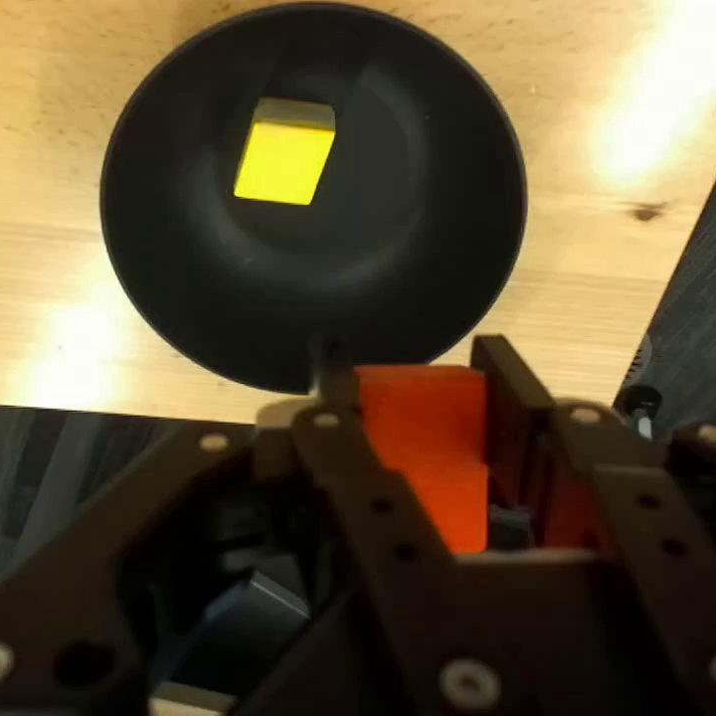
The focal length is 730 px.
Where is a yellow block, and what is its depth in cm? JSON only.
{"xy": [285, 164], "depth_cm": 30.1}
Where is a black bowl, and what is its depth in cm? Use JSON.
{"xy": [179, 288], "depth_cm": 33.9}
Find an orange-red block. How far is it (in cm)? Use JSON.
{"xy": [427, 439], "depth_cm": 14.7}
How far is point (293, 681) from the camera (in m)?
0.077
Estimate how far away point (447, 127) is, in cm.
31.8
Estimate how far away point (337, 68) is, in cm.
31.2
